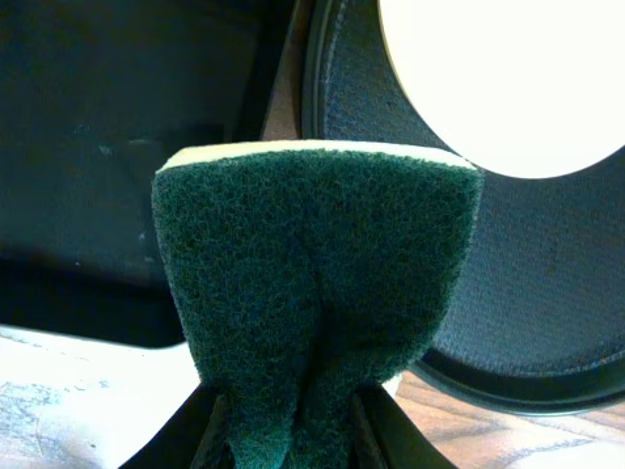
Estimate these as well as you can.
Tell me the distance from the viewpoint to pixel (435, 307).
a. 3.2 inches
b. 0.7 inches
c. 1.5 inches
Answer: a.
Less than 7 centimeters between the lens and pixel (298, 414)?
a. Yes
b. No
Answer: b.
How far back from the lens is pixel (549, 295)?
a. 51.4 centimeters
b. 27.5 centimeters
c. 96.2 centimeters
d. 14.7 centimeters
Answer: b.
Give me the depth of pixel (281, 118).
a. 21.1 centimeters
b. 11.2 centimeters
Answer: a.
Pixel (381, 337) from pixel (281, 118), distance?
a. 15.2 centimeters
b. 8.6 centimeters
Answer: a.
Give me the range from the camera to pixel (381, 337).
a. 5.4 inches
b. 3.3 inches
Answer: b.
